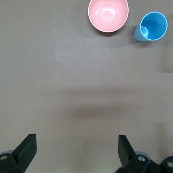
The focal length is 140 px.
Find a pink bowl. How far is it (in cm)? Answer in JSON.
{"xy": [108, 14], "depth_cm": 49.8}
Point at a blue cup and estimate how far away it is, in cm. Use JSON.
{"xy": [151, 27], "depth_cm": 48.3}
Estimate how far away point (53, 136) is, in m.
0.593
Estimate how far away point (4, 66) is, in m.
0.548
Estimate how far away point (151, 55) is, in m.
0.532
